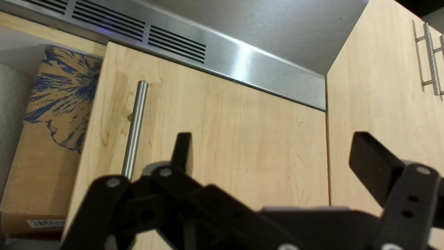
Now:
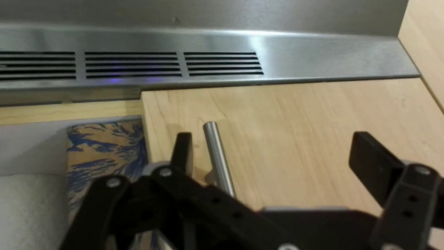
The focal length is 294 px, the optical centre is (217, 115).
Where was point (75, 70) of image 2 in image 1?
[65, 8]
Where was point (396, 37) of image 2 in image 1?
[323, 76]
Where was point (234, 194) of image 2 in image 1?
[136, 130]
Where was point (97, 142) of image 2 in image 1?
[64, 63]
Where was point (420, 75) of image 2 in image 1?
[326, 111]
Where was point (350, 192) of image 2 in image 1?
[223, 164]
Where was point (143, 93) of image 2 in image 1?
[109, 43]
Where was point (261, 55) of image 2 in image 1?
[208, 49]
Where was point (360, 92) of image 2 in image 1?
[271, 104]
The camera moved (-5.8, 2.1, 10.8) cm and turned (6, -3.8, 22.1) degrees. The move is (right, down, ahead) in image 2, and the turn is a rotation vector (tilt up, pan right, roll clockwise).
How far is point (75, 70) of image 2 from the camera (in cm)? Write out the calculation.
In image 1: (65, 8)
Lens distortion: small
With the camera's turn undone = (65, 8) rotated by (-6, 3.8, -22.1) degrees = (70, 101)
Parallax in y = 101 - 70 = 31 px
Pixels from centre = 101 - 115 = -14 px
Depth = (focal length · move down - pixels from centre · move ahead) / parallax = (294 · 2.1 - (-14) · 10.8) / 31 = (617.4 - (-151.2)) / 31 = 768.6 / 31 = 24.8 cm
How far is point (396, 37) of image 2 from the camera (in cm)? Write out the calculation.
In image 1: (323, 76)
Lens distortion: small
With the camera's turn undone = (323, 76) rotated by (-6, 3.8, -22.1) degrees = (326, 65)
Parallax in x = 326 - 396 = -70 px
Pixels from centre = 326 - 217 = 109 px
Depth = (focal length · move right - pixels from centre · move ahead) / parallax = (294 · (-5.8) - 109 · 10.8) / (-70) = (-1705.2 - 1177.2) / (-70) = -2882.4 / (-70) = 41.2 cm
